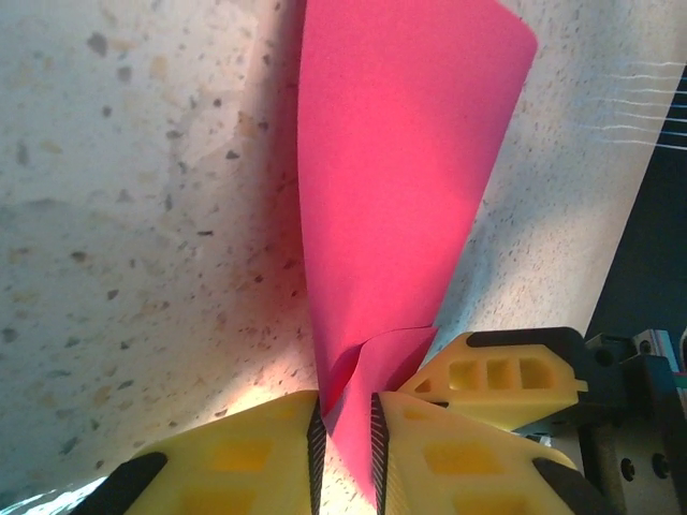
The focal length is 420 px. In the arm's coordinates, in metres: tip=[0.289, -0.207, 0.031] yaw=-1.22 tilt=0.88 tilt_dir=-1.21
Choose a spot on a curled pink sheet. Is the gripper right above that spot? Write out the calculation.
Curled pink sheet: at (411, 83)
Going straight down, the gripper lands at: (281, 366)
Gap right in the picture ≈ 0.044 m
Gap up in the picture ≈ 0.065 m
Picture right, in the arm's axes = (cos(yaw), sin(yaw)) = (cos(-1.22), sin(-1.22)) = (0.344, -0.939)
Picture up, in the arm's axes = (-sin(yaw), cos(yaw)) = (0.939, 0.344)
Move = gap right × picture right + gap up × picture up = 0.044 × (0.344, -0.939) + 0.065 × (0.939, 0.344) = (0.076, -0.019) m
Target = tip + move = (0.289, -0.207) + (0.076, -0.019) = (0.365, -0.226) m
Length of the move = √(0.076² + (-0.019)²) = 0.078 m
Lined up (within 0.02 m)? 0.078 ≥ 0.02, so no
